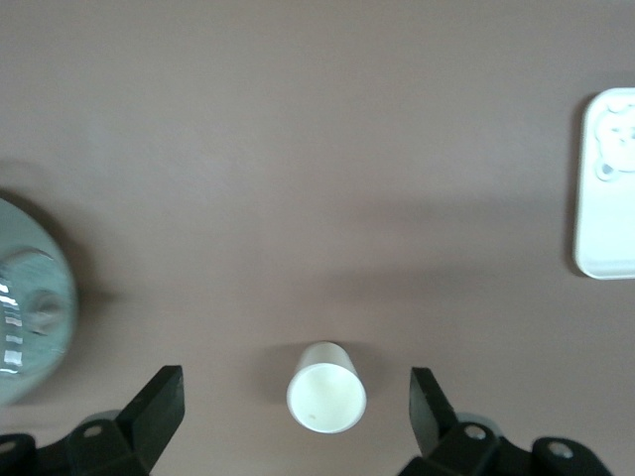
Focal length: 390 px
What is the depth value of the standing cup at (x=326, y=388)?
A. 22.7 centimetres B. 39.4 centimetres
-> B
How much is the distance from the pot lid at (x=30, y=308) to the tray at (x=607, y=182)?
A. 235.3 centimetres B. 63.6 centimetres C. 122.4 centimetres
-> B
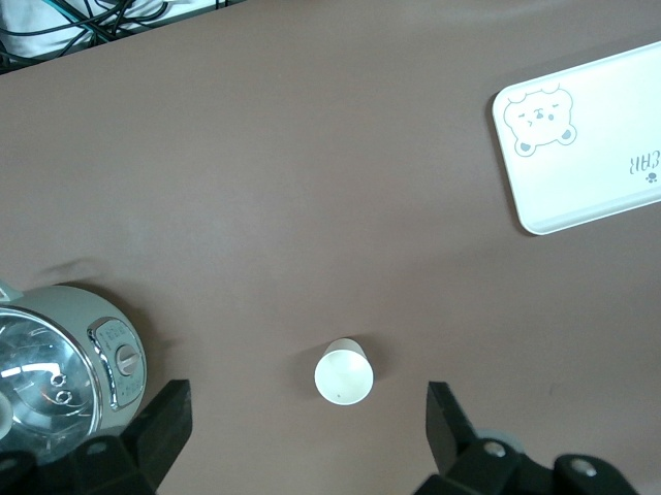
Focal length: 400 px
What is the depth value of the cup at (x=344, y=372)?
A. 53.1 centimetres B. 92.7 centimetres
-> A
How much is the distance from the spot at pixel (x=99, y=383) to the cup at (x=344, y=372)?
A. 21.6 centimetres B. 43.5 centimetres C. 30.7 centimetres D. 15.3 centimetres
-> C
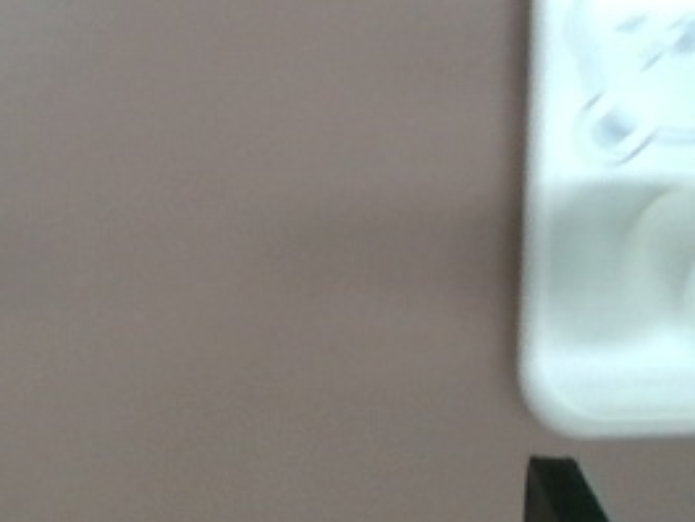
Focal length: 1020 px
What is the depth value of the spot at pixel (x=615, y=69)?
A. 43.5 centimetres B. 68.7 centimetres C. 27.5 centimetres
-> A
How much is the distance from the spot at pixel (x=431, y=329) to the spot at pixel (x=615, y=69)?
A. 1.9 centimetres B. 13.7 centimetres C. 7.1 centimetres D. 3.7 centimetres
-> B
